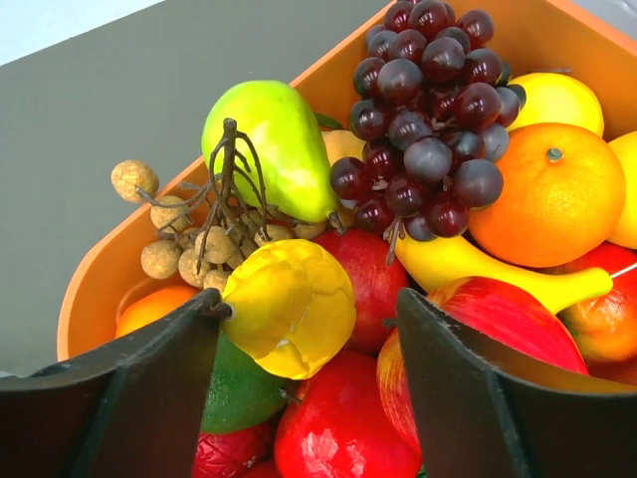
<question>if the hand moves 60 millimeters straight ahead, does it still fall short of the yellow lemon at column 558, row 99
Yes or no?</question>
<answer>yes</answer>
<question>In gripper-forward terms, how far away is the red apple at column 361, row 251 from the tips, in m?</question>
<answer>0.059 meters</answer>
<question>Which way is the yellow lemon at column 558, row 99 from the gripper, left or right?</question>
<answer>right</answer>
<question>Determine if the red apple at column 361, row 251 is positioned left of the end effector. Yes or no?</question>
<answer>no</answer>
